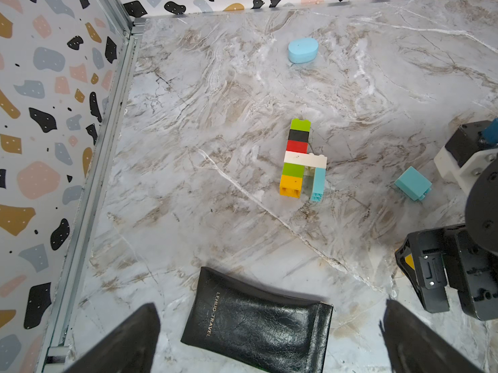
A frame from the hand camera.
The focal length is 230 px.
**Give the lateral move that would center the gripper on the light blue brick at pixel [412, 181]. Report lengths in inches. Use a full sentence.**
The lateral move that lines the hand up with the light blue brick at pixel [412, 181] is 8.5 inches to the right.

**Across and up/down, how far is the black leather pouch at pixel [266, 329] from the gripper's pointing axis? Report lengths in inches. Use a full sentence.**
Move the gripper 0.2 inches to the left and 7.3 inches down.

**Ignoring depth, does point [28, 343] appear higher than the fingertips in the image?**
No.

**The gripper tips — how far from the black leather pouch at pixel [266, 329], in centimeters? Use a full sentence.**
Distance from the claw tips to the black leather pouch at pixel [266, 329] is estimated at 21.7 centimeters.

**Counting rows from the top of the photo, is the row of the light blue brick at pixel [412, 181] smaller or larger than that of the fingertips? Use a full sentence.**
The row number is smaller for the light blue brick at pixel [412, 181].

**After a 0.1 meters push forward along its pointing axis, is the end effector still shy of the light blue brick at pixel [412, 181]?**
yes

